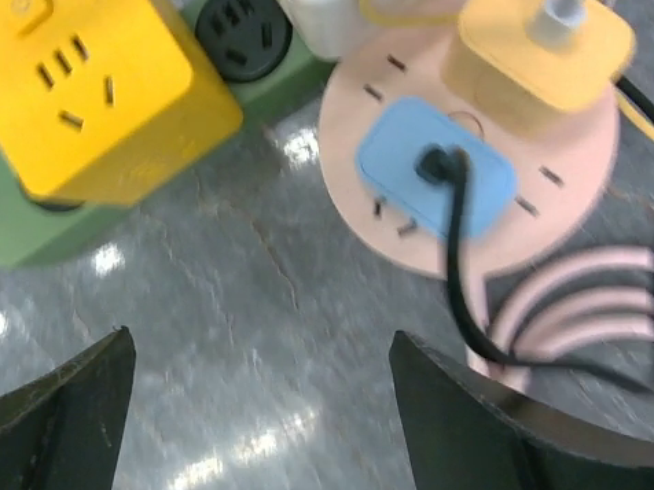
Along the gripper's axis, how far is the yellow plug @ (x=540, y=44) ahead of the jaws?
Options: 10.7 inches | 3.7 inches | 2.2 inches | 6.3 inches
=> 2.2 inches
Does the end effector need a leftward or rightward shift to align with the yellow plug @ (x=540, y=44)?
Options: right | left
=> right
Relative to the gripper, is the blue plug @ (x=430, y=175) on the left?
Options: Yes | No
=> No
Test item: indicate whether the pink round socket @ (x=355, y=106) is located left or right of the gripper.
Options: left | right
=> right
Forward gap along the gripper's pointing direction between gripper tips and the yellow cube adapter @ (x=87, y=72)?
Options: 4.1 inches | 1.1 inches | 2.2 inches | 0.6 inches
=> 2.2 inches
Relative to my gripper, is the yellow cube adapter @ (x=87, y=72) on the left or the right?
Options: right | left
=> left
